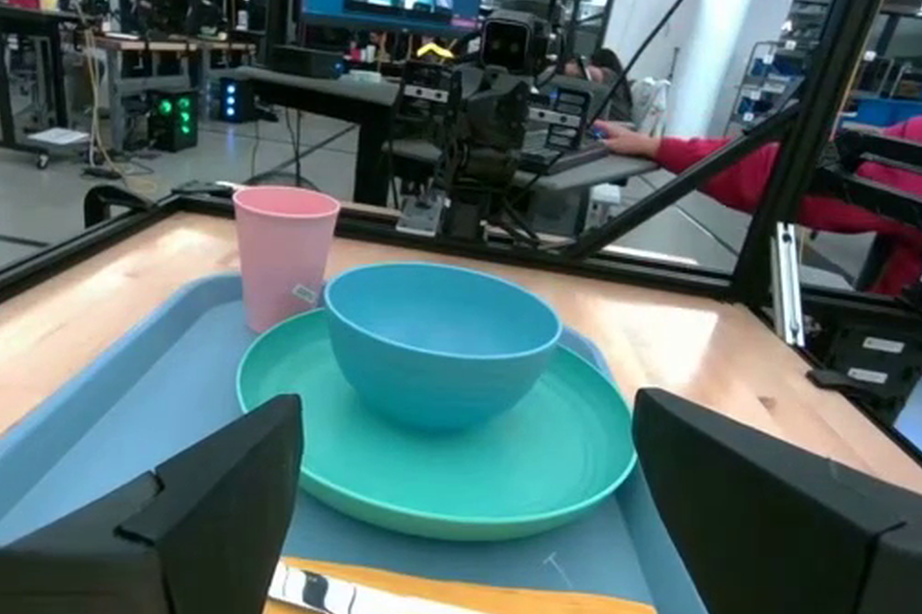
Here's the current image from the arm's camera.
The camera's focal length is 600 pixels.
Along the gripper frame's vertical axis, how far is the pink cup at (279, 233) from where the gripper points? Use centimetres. It's 4.6 centimetres down in the gripper's frame.
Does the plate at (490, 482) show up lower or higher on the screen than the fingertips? In the photo, the plate at (490, 482) appears lower than the fingertips.
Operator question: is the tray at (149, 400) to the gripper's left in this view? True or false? True
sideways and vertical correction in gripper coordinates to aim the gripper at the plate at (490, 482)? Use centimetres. Move the gripper 4.0 centimetres right and 17.3 centimetres down.
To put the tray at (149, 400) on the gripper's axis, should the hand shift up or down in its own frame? In the gripper's frame, the vertical direction toward the tray at (149, 400) is down.
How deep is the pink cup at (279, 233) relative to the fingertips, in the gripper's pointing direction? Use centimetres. The pink cup at (279, 233): 34.6 centimetres.
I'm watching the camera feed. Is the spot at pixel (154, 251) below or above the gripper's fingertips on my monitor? The spot at pixel (154, 251) appears above the gripper's fingertips in the photo.
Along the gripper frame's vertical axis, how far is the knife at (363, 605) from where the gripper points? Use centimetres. It's 15.6 centimetres down in the gripper's frame.
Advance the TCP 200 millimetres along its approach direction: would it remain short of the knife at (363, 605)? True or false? False
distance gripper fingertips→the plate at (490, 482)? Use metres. Around 0.277 metres to the plate at (490, 482).
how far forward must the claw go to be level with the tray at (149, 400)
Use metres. Estimated 0.260 metres.
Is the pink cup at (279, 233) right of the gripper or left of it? Going by the photo, left.
